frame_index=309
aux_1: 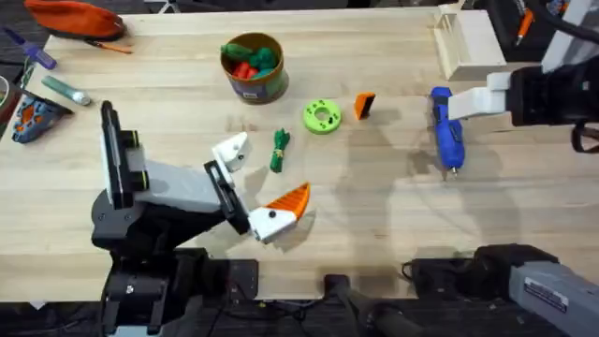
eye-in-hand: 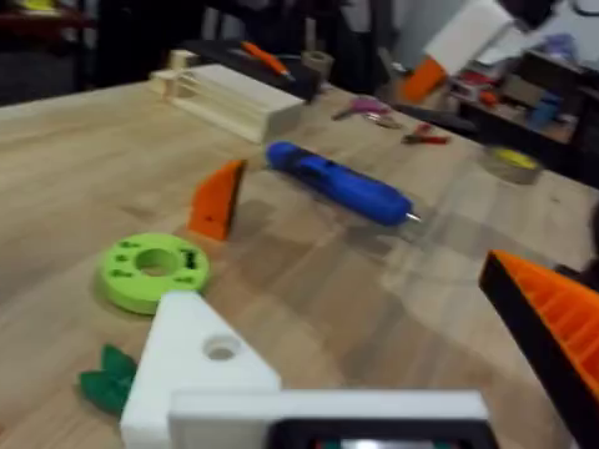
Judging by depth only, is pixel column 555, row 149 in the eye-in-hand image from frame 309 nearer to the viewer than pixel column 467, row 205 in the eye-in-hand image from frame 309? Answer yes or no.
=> no
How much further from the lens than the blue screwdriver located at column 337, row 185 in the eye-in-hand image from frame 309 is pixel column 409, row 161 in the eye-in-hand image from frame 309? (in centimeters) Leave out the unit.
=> 20.4
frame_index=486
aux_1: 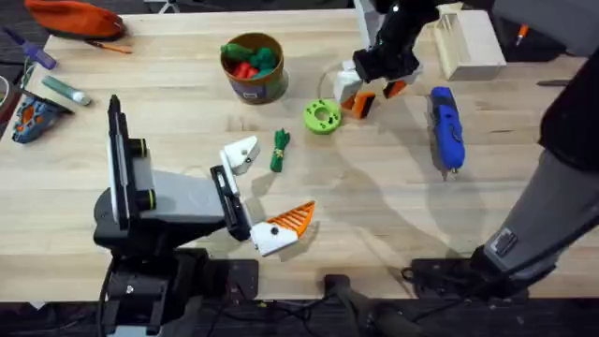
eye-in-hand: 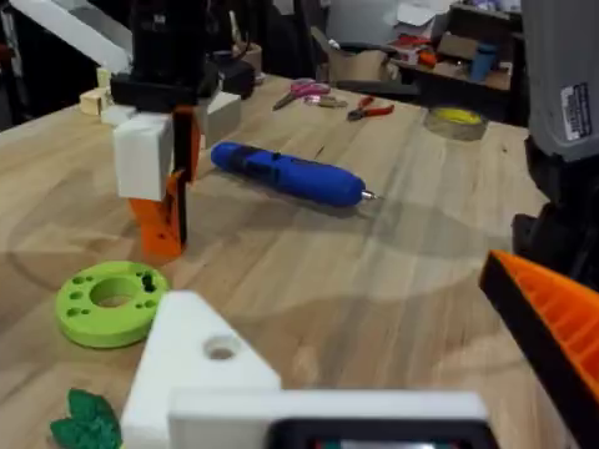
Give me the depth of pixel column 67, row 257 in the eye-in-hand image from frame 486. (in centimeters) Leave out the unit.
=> 42.4
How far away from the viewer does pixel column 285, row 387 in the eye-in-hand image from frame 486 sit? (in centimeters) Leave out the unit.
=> 33.3
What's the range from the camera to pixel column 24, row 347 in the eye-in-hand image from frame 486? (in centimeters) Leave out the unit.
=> 33.2
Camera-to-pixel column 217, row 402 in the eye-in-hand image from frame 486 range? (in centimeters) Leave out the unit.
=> 10.6
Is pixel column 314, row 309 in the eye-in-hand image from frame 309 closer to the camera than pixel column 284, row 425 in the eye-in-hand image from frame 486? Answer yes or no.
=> no
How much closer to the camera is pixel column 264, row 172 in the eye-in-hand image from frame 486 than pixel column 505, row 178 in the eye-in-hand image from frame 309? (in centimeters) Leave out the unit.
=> 22.5
